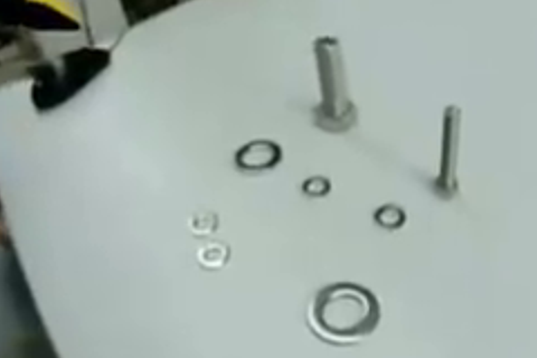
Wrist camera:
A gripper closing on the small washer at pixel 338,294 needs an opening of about 35 mm.
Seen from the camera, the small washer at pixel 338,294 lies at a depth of 238 mm.
